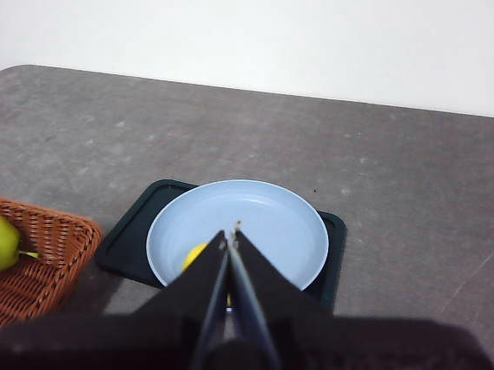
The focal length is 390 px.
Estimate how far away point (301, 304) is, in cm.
8.4
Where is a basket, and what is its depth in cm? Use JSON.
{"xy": [34, 287], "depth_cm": 41.2}
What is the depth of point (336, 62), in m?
0.72
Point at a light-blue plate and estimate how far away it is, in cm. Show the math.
Pixel: (283, 226)
Opposite edges: (150, 230), (327, 236)
Apparent size = √((327 - 150)² + (236 - 230)²) = 177 px
Actual size ≈ 19.6 cm
Depth = focal length × actual size / apparent size = 390 × 19.6 / 177 = 43.2 cm
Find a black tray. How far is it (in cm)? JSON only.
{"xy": [122, 252], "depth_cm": 45.0}
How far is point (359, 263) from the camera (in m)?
0.43
